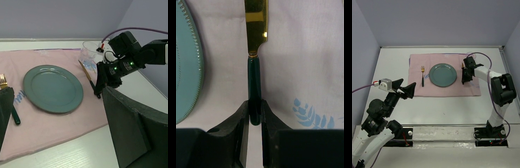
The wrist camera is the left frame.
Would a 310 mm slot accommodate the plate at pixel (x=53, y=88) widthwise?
Yes

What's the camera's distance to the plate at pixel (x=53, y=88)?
587 mm

